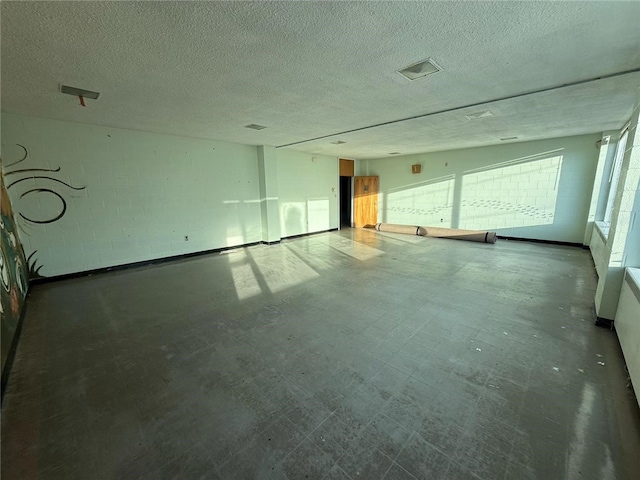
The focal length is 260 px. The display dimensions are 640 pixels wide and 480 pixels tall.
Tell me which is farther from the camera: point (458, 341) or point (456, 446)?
point (458, 341)

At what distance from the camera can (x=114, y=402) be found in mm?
1795

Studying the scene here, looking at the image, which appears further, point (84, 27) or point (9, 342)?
point (9, 342)

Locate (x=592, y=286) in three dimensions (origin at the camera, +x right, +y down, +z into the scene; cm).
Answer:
(383, 65, 368)

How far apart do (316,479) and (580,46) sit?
3436 millimetres

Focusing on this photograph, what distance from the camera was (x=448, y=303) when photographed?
3.22 metres

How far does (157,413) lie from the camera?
66.7 inches

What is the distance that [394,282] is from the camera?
3967mm

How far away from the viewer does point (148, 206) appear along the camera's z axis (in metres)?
5.00

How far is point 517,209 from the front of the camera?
6625 millimetres

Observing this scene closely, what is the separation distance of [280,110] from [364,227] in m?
6.46

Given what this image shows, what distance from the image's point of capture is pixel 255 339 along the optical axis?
2523 mm

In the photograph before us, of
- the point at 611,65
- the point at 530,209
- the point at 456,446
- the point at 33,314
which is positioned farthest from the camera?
the point at 530,209

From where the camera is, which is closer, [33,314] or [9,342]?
[9,342]

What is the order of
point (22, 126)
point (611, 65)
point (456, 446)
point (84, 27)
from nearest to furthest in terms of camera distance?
point (456, 446) → point (84, 27) → point (611, 65) → point (22, 126)

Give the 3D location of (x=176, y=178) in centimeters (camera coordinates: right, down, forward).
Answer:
(-289, -124, 529)

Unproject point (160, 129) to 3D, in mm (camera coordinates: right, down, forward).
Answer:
(-2787, -1931, 4582)

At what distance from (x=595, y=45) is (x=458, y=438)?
2.99 m

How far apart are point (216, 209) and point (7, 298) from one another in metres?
3.67

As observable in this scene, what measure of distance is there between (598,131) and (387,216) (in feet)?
17.5

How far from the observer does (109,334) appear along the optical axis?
8.71 ft

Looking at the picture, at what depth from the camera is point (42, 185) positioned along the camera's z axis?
13.0 feet

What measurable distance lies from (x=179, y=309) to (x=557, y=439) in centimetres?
351
